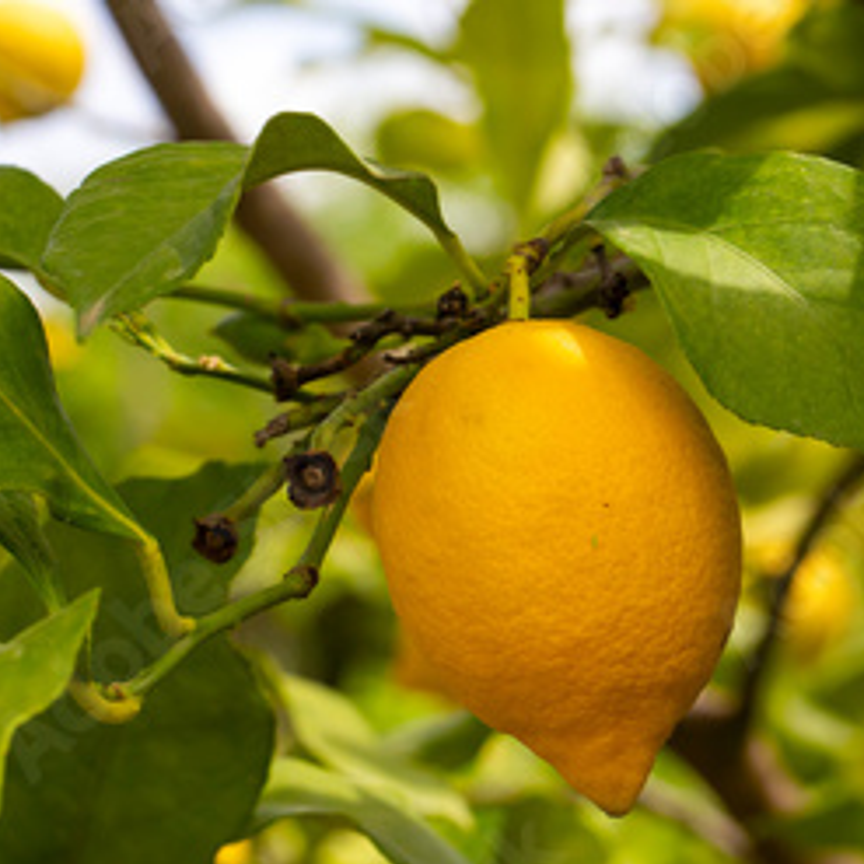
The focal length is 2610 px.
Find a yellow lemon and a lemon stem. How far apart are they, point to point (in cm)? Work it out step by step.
Yellow lemon: pixel (561, 543), depth ≈ 44.7 cm
Lemon stem: pixel (299, 571), depth ≈ 44.6 cm
Difference across the image ≈ 4.5 cm
Depth difference = 44.7 − 44.6 = 0.1 cm
Straight-line distance = √(difference across the image² + depth difference²) = √(4.5² + 0.1²) = 4.5 cm
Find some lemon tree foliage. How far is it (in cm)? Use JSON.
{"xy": [813, 302], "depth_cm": 42.2}
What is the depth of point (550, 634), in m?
0.451
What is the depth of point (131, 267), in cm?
40.6
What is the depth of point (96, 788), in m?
0.553
